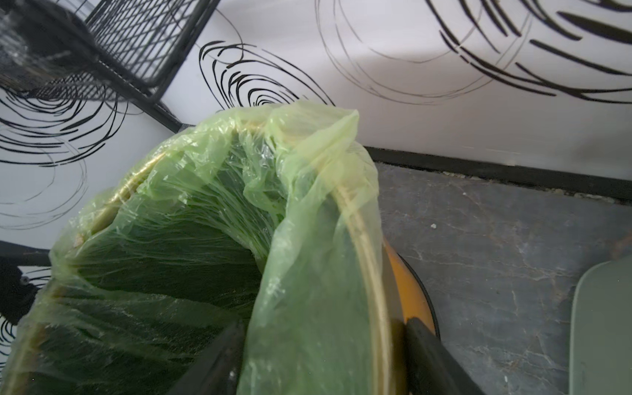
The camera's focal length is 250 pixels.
Q1. Relative to the camera, is the point at column 574, row 43 nearer than the point at column 447, row 340? Return a boolean.
A1. True

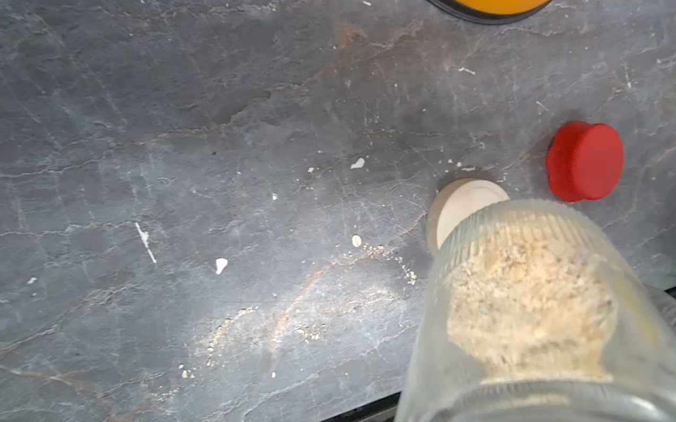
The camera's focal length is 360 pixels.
Q2. Relative to the camera, is the point at column 71, row 404 nearer than the point at column 526, row 77? Return a boolean.
A2. True

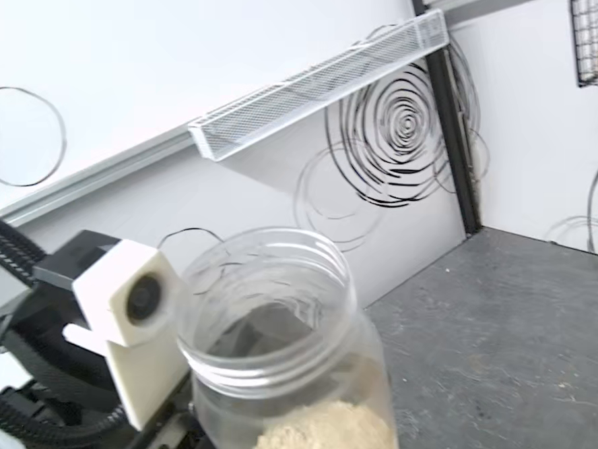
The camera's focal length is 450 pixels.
Q3. Relative to the camera, is the point at column 502, row 290 nearer than the point at column 396, row 257? Return a boolean.
A3. True

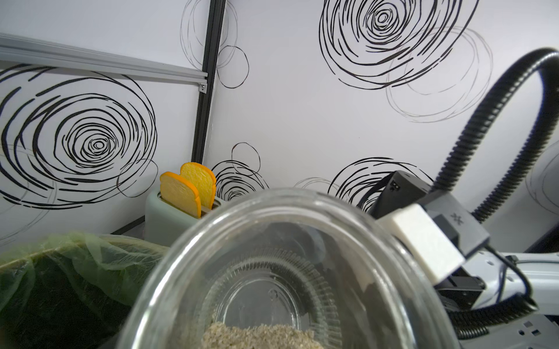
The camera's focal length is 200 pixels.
Q4. Relative to the camera, is the point at column 98, row 230 nearer than the point at column 56, row 210? Return a boolean.
A4. False

